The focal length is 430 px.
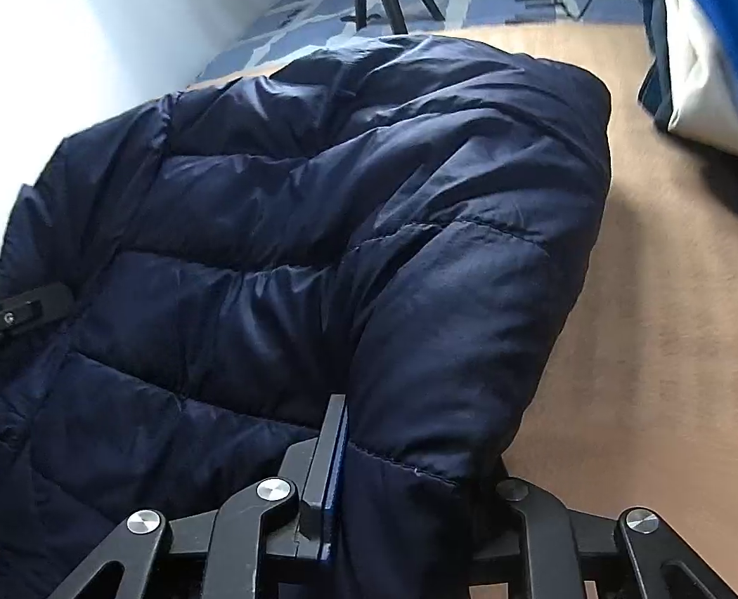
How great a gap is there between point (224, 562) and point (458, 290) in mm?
75

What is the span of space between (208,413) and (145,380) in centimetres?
3.6

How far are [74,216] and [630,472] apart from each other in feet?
1.00

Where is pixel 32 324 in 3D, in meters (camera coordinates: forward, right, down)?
(0.169, -0.171, 0.013)

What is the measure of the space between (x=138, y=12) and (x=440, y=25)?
1.597 feet

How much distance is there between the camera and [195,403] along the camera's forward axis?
6.17 inches

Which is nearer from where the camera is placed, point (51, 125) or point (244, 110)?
point (244, 110)

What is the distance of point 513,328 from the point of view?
9.2 cm

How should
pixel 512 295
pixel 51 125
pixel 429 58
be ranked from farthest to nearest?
pixel 51 125, pixel 429 58, pixel 512 295

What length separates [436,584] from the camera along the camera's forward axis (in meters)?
0.07

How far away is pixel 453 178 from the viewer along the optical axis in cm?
11.9

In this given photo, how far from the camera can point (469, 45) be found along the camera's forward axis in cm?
16.9

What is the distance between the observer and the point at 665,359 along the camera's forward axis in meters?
0.18

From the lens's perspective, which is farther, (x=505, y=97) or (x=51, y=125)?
(x=51, y=125)

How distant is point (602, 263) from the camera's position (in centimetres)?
22.3

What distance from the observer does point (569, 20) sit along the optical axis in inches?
15.72

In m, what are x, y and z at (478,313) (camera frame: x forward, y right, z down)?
(0.094, 0.024, 0.003)

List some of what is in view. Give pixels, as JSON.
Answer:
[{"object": "navy puffer jacket", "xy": [329, 222]}]
